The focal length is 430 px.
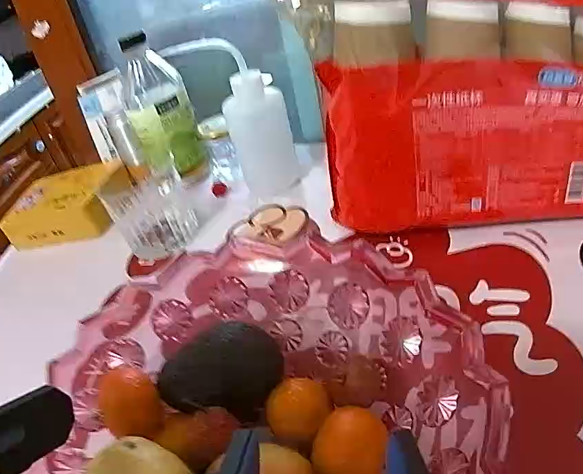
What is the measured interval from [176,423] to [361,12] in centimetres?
29.3

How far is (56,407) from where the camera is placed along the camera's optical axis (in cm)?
10.2

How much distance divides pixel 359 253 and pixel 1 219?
4.512ft

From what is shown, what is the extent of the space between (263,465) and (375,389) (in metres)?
0.080

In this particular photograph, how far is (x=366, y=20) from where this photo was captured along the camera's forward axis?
26.5cm

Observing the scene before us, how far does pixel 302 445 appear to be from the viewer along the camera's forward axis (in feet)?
0.701

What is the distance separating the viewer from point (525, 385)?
233 millimetres

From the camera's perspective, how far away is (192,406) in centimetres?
22.5

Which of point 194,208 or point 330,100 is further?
point 194,208

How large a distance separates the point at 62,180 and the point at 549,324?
582 mm

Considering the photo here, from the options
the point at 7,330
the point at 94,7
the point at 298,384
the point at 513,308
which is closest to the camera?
the point at 298,384

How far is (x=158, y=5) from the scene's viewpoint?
473 millimetres

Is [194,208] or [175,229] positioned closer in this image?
[175,229]

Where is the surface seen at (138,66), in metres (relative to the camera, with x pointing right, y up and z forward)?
(-0.167, 0.195, 0.422)

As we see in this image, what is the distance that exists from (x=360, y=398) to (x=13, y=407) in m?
0.179

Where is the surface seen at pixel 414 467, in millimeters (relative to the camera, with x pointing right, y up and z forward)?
(30, -55, 88)

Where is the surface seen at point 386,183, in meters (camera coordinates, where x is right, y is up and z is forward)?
(0.074, 0.044, 0.330)

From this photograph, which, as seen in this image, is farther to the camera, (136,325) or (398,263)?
(398,263)

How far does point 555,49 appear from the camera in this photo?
0.258m

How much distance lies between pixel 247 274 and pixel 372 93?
155mm

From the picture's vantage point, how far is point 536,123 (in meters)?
0.285

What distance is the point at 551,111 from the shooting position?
0.913ft

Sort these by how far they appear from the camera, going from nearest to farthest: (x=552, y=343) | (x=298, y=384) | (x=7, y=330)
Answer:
(x=298, y=384) → (x=552, y=343) → (x=7, y=330)
